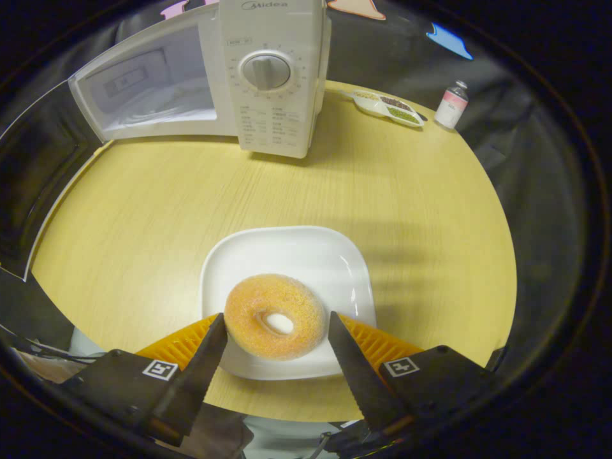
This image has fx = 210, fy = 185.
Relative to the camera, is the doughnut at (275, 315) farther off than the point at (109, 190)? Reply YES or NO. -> NO.
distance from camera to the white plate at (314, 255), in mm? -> About 181 mm.
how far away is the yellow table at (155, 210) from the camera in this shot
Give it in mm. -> About 189 mm.
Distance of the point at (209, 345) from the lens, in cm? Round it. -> About 9 cm.
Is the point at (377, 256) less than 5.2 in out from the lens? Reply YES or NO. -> NO.
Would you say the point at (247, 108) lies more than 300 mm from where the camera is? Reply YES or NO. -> NO.
